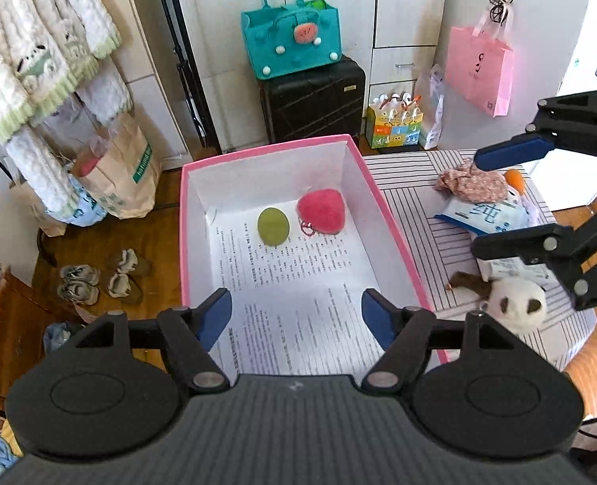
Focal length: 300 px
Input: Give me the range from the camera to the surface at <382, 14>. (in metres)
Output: It's about 0.845 metres away.
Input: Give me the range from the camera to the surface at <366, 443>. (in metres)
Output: It's about 0.040 metres away.
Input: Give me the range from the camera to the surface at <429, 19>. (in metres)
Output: It's about 0.879 metres away.
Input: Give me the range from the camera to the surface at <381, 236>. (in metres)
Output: It's about 0.306 metres away.
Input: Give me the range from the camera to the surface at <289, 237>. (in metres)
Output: It's about 0.389 metres away.
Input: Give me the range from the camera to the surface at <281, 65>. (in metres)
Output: It's about 0.792 metres away.
